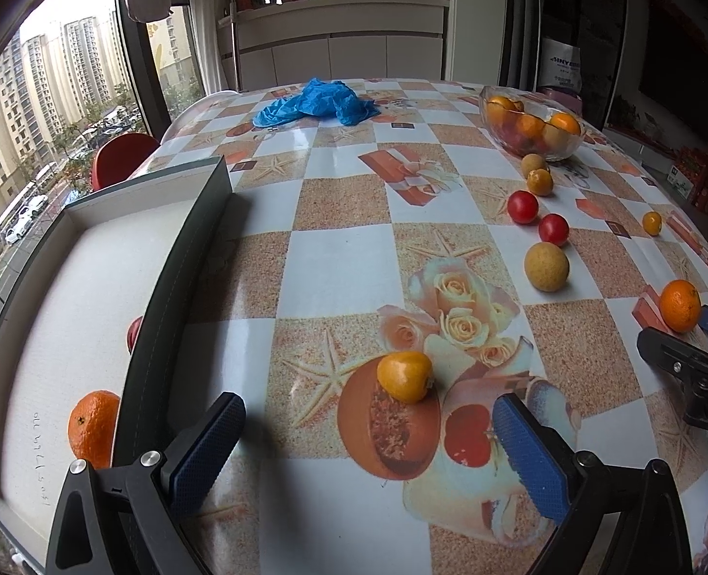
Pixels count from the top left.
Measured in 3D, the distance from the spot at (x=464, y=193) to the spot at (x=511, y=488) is 19 centimeters.
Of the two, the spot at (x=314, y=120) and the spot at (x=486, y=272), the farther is the spot at (x=314, y=120).
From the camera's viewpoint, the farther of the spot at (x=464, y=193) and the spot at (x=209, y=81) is the spot at (x=209, y=81).
